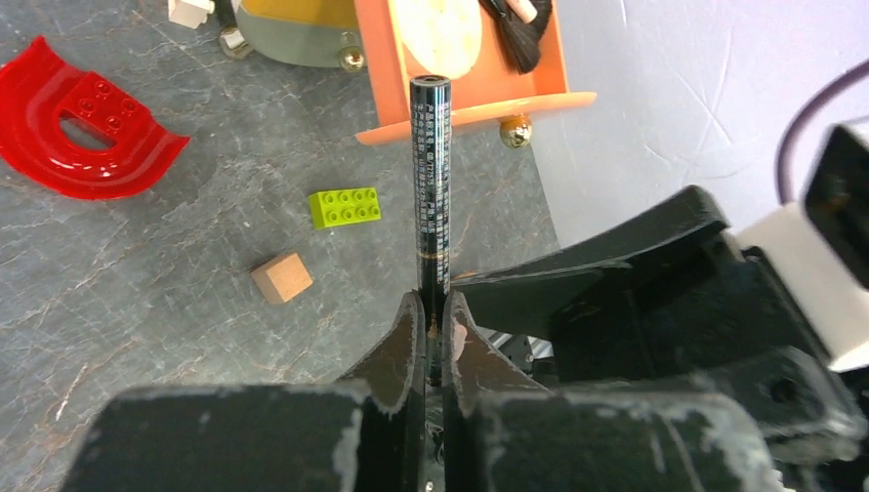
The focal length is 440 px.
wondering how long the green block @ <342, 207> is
6.5 centimeters
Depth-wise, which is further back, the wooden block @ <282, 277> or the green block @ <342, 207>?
the green block
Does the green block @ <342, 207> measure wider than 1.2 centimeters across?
yes
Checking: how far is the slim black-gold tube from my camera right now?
9.8 centimeters
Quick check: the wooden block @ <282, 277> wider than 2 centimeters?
yes
